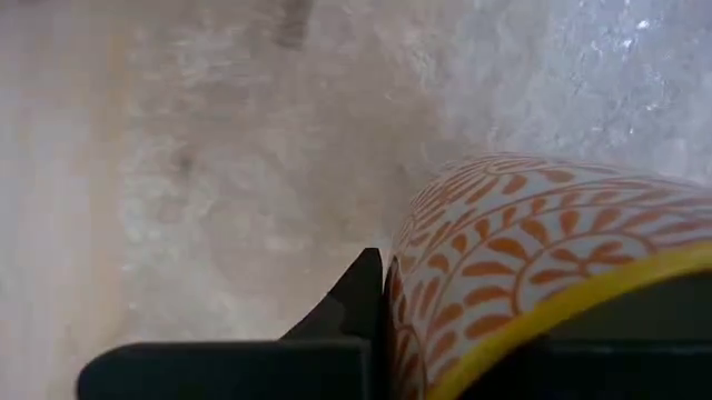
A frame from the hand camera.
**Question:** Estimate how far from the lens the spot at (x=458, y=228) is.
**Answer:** roughly 3.2 inches

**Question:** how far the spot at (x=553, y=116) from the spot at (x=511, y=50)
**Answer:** roughly 1.2 inches

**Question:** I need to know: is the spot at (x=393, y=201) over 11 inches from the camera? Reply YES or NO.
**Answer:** NO

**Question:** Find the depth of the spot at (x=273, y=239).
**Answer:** roughly 6.0 inches

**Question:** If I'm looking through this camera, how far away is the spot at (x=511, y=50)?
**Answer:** roughly 5.4 inches

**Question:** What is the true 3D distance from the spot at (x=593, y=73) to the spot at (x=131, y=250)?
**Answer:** roughly 8.0 inches

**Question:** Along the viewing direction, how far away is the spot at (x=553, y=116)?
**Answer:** roughly 5.7 inches

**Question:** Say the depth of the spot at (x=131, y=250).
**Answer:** roughly 6.0 inches

